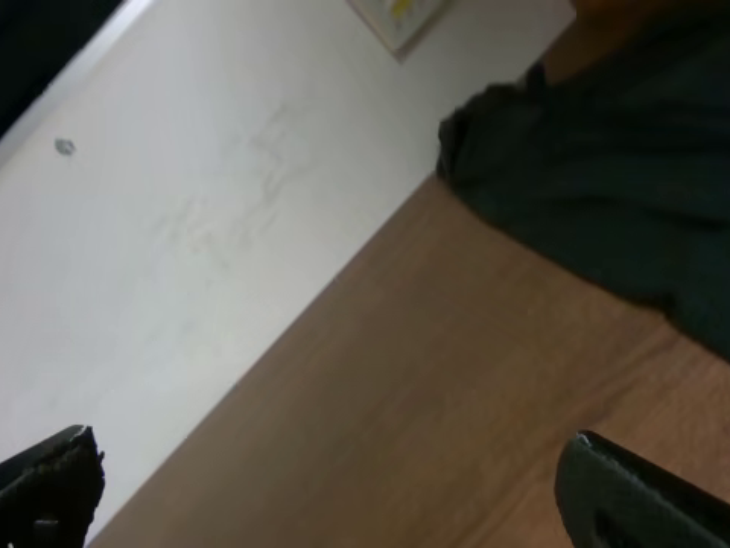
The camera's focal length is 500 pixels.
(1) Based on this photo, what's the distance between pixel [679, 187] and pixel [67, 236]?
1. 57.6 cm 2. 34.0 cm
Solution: 1.
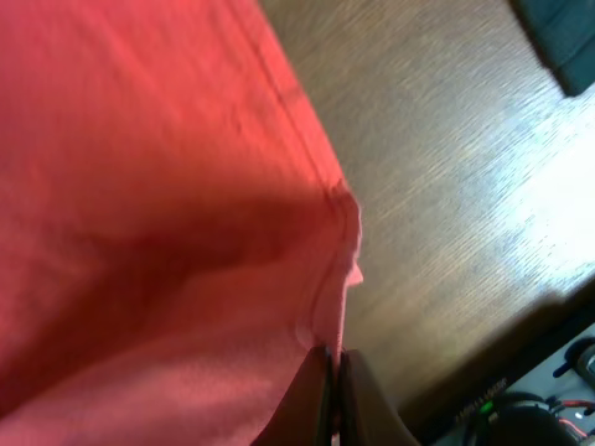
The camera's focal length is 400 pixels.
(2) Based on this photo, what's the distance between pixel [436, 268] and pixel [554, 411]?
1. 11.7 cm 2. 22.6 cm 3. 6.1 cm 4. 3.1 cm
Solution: 1.
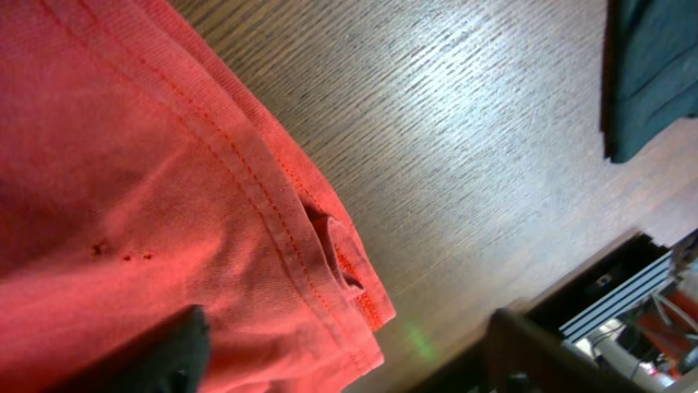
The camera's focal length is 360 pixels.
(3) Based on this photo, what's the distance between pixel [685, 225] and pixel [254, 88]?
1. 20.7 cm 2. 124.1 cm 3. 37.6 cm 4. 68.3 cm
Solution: 3.
